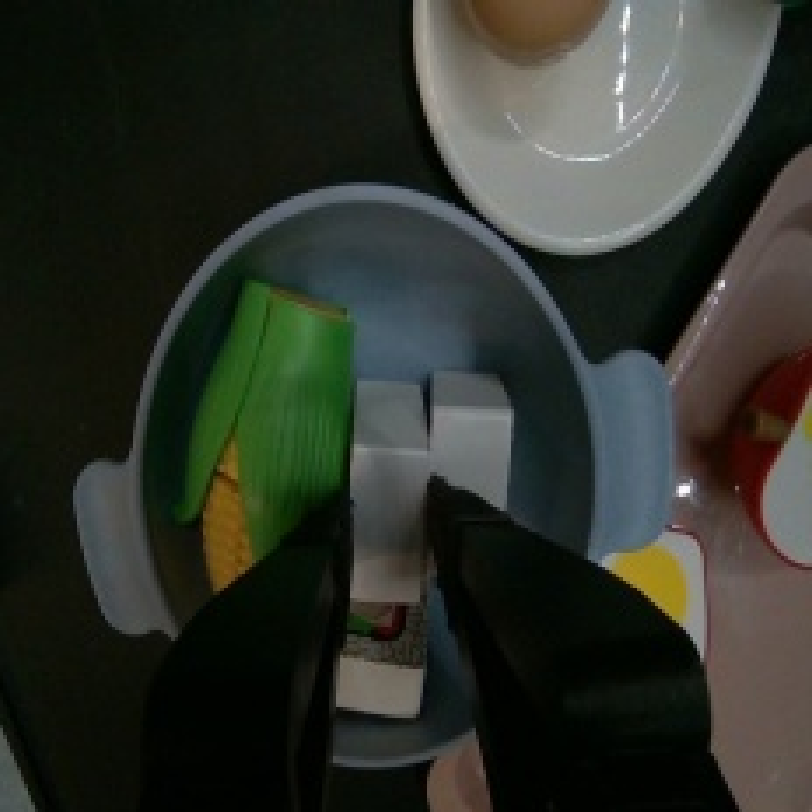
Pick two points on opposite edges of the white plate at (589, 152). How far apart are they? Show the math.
Real span ~ 8.9 cm
Edge pixels: (432, 127), (740, 127)
Span in the image = 740 - 432 = 308 px
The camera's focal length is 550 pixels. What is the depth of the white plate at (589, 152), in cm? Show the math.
Depth = focal length * real span / span in the image = 550 * 8.9 / 308 = 15.9 cm
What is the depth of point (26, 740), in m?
0.24
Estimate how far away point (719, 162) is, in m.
0.16
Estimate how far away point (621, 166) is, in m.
0.17
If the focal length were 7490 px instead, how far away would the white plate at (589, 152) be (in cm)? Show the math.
Depth = focal length * real span / span in the image = 7490 * 8.9 / 308 = 216.4 cm
